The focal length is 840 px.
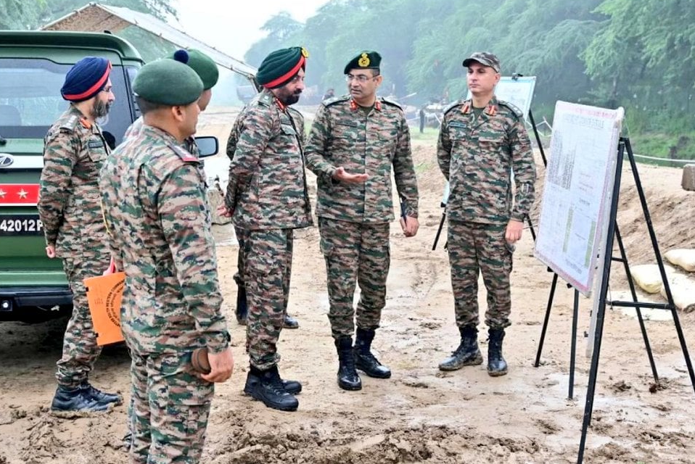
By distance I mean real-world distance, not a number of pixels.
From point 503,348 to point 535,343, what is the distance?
0.27 m

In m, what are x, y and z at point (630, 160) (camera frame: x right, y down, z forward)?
(1.32, -0.33, 3.90)

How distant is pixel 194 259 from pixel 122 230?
0.32m

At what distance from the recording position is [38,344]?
6.01 m

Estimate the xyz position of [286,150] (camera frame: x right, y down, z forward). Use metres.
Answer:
(-0.33, -0.45, 4.63)

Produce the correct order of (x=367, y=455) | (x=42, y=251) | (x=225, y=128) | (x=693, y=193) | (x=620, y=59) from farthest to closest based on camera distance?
1. (x=225, y=128)
2. (x=620, y=59)
3. (x=693, y=193)
4. (x=42, y=251)
5. (x=367, y=455)

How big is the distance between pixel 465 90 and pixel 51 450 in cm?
3077

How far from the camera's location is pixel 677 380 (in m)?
5.13

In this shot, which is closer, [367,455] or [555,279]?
[367,455]

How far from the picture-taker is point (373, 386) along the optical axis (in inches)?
201

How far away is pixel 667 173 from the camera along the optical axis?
474 inches

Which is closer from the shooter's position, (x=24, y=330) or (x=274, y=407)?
(x=274, y=407)

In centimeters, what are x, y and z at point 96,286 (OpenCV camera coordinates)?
(-89, 20, 300)

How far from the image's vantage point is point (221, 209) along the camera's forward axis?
484 cm

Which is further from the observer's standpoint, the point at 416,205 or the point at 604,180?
the point at 416,205

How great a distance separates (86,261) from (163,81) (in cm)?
198

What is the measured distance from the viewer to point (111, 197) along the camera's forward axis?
110 inches

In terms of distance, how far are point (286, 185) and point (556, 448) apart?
1.96 meters

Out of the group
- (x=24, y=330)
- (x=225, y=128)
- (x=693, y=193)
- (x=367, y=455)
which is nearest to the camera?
(x=367, y=455)

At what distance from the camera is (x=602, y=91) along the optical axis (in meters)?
27.2

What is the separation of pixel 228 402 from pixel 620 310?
362 cm

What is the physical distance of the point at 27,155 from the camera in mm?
4926

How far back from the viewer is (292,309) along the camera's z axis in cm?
716
